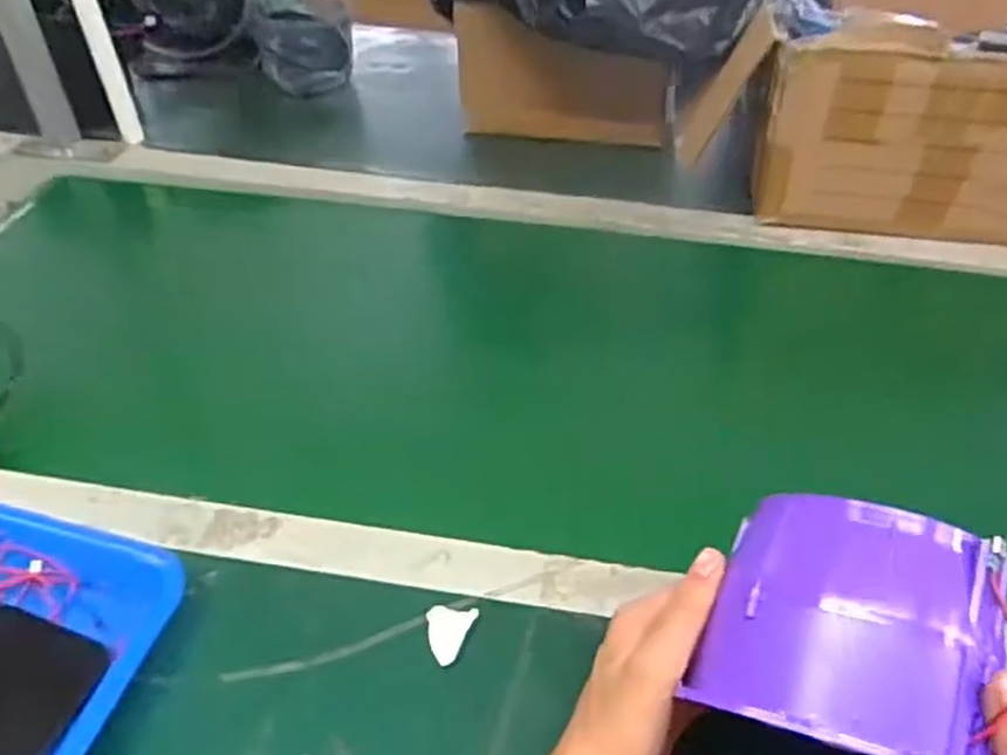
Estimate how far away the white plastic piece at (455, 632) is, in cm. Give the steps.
Endpoints: (446, 605), (446, 668)
Physical span: about 3.6 cm
Apparent span = 668 - 605 = 63 px
Focal length: about 850 px
Depth = focal length * physical span / apparent span = 850 * 3.6 / 63 = 48.6 cm
